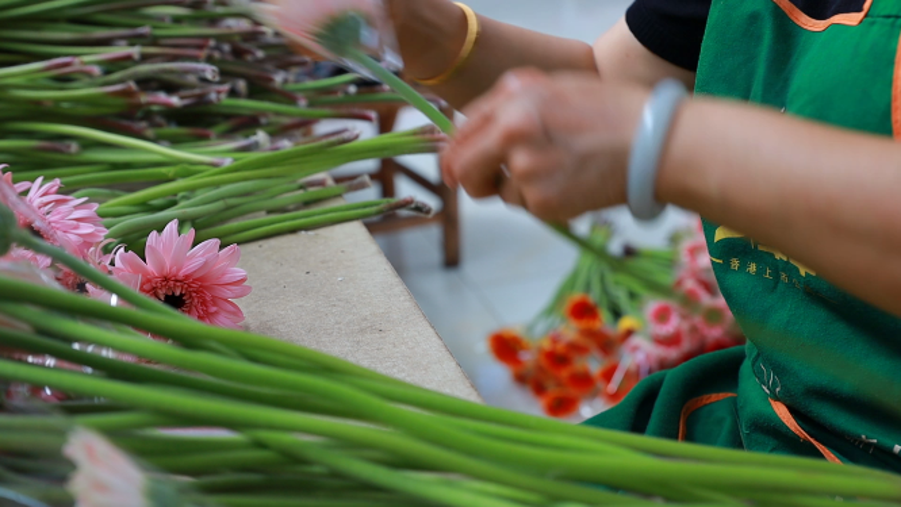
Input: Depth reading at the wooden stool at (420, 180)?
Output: Around 1.89 m.
